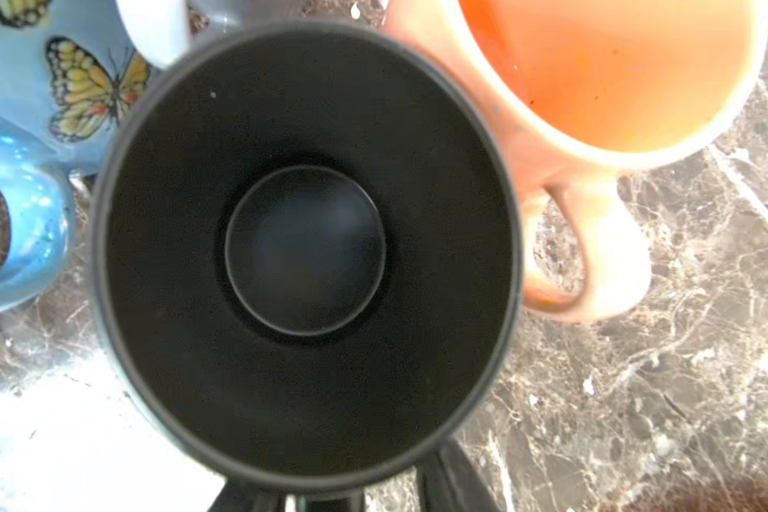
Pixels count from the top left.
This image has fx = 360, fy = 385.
Before grasping, the arm should get the peach mug at (594, 20) into the image centre. Should the camera yaw left or right?
right

If the wrist camera were aimed at the peach mug at (594, 20), which way should it pan to aim at the black mug at (241, 195), right or left?
left

Is the black mug at (241, 195)'s pixel x-coordinate greater than half the image width?
no

